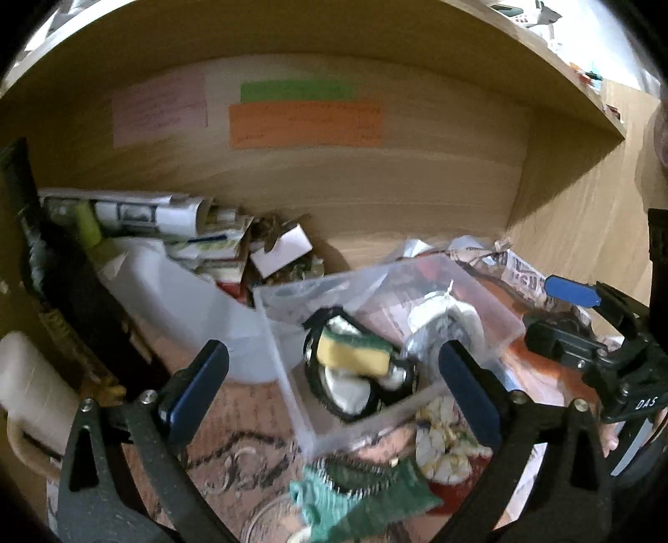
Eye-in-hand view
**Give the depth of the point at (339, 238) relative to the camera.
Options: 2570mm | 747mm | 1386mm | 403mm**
403mm

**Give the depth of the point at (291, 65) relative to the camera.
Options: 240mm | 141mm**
240mm

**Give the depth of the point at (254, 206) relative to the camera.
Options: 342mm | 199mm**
342mm

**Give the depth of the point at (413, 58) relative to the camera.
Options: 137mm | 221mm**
221mm

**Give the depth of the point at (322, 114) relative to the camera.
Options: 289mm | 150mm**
289mm

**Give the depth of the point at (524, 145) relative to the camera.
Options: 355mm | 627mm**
355mm

